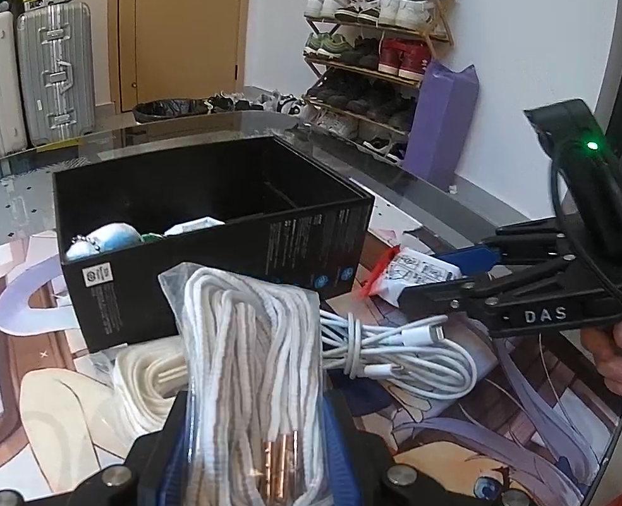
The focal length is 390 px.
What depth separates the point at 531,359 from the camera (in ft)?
0.80

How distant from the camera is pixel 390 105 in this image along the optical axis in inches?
62.73

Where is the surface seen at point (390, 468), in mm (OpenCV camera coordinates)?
(20, 48, 78)

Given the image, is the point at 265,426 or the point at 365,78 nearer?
the point at 265,426

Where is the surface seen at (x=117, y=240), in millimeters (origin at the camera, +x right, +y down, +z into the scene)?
(-85, -7, 156)

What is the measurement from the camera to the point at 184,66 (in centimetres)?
222.4

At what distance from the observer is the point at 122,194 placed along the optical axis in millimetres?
250

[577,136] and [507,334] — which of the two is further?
[507,334]

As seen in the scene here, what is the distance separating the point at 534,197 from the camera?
1396 millimetres

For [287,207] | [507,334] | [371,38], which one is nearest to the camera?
[507,334]

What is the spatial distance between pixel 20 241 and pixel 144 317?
0.614 ft

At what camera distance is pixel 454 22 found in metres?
1.37

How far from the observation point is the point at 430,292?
221 millimetres

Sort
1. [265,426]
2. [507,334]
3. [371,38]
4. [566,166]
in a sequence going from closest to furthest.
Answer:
[265,426], [566,166], [507,334], [371,38]

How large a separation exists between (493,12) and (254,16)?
1632 mm

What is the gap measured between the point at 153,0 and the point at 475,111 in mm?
1859

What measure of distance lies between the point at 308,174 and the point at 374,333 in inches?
5.10

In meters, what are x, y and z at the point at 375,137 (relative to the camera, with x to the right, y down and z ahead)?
(0.303, -0.534, 1.729)

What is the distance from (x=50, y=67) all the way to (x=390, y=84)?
1525mm

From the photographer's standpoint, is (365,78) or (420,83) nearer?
(420,83)

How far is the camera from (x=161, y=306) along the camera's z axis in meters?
0.18

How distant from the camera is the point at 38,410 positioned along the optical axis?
151mm

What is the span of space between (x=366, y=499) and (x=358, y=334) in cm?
12.0
